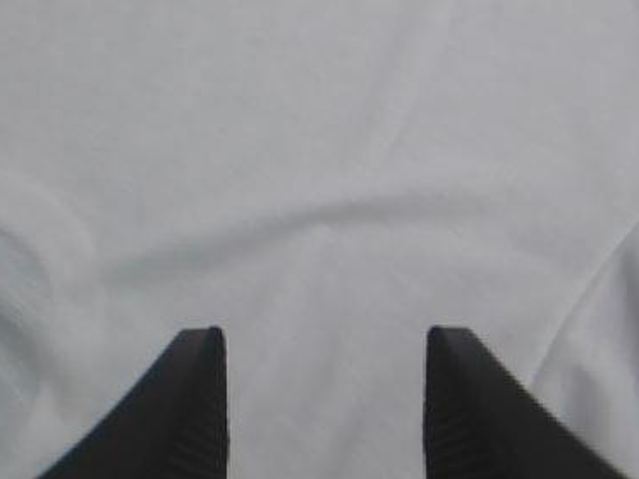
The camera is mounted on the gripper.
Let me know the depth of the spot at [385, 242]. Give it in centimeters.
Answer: 31.5
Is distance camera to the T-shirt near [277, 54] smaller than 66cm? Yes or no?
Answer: yes
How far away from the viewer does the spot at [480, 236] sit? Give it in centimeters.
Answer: 30.8
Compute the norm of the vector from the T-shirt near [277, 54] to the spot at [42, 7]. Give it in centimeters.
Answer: 12.2
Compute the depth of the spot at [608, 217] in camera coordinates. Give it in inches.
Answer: 11.8
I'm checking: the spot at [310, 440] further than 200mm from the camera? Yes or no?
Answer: yes
